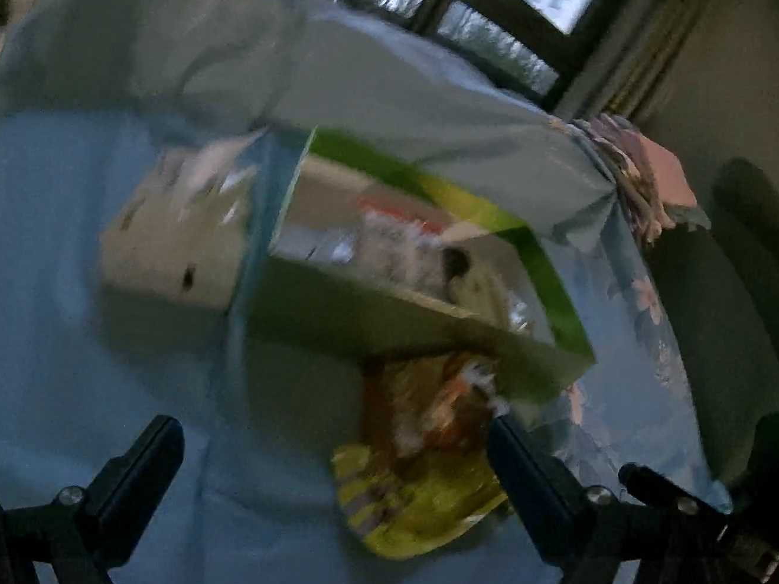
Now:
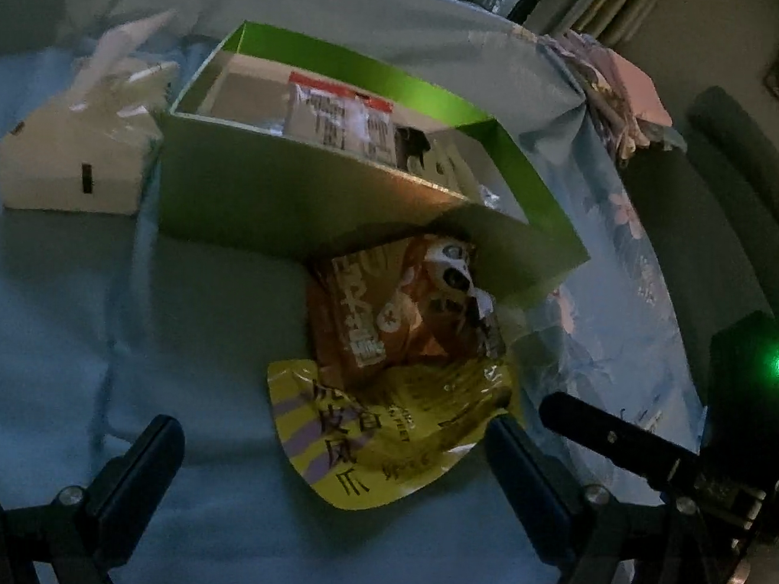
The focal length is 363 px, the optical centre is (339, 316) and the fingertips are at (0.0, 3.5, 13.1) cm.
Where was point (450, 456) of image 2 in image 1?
[465, 523]
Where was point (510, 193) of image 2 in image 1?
[536, 298]
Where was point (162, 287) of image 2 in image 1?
[252, 378]
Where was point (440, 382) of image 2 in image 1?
[462, 467]
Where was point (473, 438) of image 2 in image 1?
[484, 510]
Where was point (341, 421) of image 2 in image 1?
[385, 493]
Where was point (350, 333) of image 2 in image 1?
[397, 428]
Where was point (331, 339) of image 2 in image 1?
[381, 431]
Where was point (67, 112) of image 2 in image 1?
[170, 218]
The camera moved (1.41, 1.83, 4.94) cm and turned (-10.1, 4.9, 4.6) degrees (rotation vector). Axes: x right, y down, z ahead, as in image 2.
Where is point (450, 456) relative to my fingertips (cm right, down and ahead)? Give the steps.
In image 1: (465, 523)
Lens distortion: too large to triangulate
Depth by eye ≈ 14.3 cm
Right of the camera ≈ 4.8 cm
Down from the camera ≈ 6.0 cm
Offset = (right, down, depth) - fingertips = (4.8, 6.0, 14.3) - (0.0, 3.5, 13.1) = (4.8, 2.5, 1.2) cm
If I closed now, would that point be between the fingertips? no
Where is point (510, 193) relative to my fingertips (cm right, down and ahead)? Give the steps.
In image 1: (536, 298)
Lens distortion: too large to triangulate
Depth by eye ≈ 28.5 cm
Right of the camera ≈ 15.3 cm
Down from the camera ≈ -11.0 cm
Offset = (right, down, depth) - fingertips = (15.3, -11.0, 28.5) - (0.0, 3.5, 13.1) = (15.3, -14.5, 15.4) cm
If I closed now, would that point be between the fingertips? no
